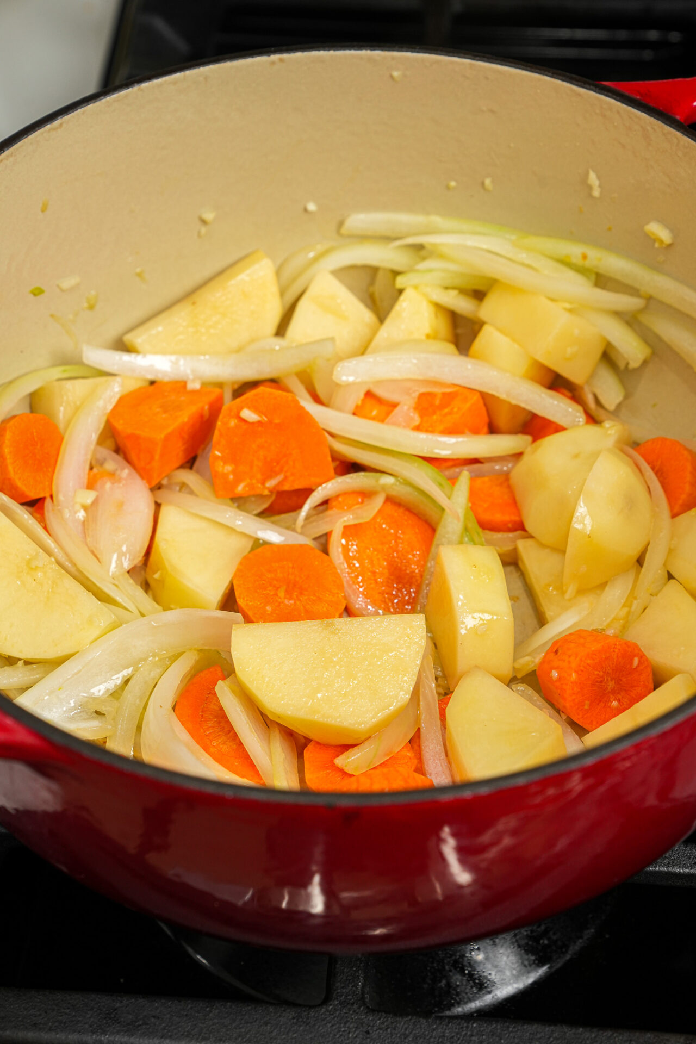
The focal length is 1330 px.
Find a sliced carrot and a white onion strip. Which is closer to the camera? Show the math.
Sliced carrot: at (365, 780), depth ≈ 32.5 cm
White onion strip: at (212, 364), depth ≈ 40.9 cm
Comparison: 32.5 < 40.9
Answer: sliced carrot
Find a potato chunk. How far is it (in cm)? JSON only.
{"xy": [332, 672], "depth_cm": 32.8}
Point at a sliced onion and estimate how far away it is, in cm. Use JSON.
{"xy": [465, 379], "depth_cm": 40.5}
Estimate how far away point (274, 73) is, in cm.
39.5
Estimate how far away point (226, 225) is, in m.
0.421
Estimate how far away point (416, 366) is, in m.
0.405
